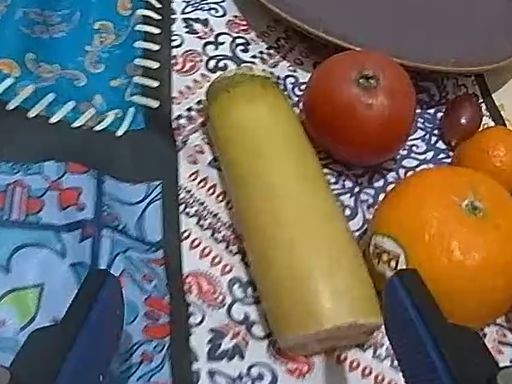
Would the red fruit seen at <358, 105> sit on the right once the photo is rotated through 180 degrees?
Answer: no
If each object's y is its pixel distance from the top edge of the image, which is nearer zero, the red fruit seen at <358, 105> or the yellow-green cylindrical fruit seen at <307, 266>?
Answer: the red fruit
